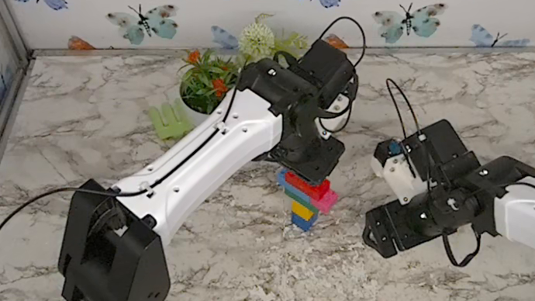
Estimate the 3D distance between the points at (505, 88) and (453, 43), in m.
0.155
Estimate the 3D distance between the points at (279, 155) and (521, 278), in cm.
47.2
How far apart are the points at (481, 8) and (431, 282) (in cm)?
57.0
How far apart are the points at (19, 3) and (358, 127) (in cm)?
71.7
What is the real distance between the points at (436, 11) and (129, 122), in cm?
65.7
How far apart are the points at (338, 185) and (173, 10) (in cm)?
49.3
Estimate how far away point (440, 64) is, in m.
1.220
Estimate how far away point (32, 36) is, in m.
1.252
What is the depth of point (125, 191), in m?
0.523
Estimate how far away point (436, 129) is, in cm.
70.7
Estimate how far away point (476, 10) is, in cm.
118.3
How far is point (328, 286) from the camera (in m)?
0.912
